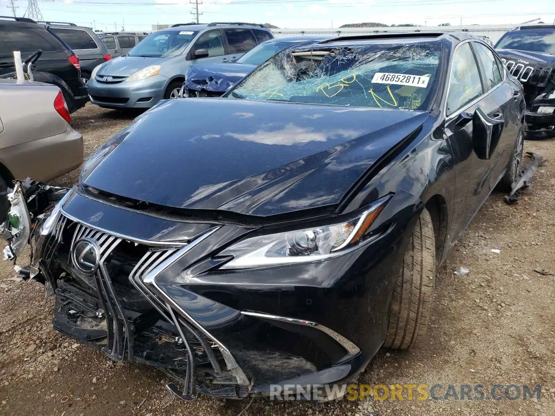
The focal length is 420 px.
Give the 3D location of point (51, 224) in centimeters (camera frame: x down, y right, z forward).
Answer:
(8, -104, 195)

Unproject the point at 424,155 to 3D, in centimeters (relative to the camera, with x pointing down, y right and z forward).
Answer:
(-25, 70, 201)

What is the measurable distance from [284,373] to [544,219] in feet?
10.9

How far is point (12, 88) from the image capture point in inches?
138

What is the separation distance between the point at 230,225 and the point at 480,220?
299 centimetres

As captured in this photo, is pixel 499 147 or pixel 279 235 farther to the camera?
pixel 499 147

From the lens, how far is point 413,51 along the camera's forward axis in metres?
2.78

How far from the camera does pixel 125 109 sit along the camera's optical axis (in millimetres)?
8102

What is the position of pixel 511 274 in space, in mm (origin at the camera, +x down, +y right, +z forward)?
(463, 1620, 2934)

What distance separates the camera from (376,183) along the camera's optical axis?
1711mm

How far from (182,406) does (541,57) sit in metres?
7.21

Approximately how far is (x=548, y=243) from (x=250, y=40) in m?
8.11

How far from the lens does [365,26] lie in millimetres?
33031

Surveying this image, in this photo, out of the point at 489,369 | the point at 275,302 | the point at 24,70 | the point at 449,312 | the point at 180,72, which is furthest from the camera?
the point at 180,72

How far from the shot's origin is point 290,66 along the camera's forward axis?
3229 millimetres

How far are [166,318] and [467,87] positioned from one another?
2414 mm

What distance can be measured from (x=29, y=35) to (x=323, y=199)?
736 cm

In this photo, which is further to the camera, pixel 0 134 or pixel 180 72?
pixel 180 72

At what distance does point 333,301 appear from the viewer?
4.95 feet

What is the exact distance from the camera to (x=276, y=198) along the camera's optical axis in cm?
165

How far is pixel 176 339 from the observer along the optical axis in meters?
1.66

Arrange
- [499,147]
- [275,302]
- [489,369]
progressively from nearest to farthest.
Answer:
1. [275,302]
2. [489,369]
3. [499,147]

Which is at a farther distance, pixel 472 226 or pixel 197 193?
pixel 472 226
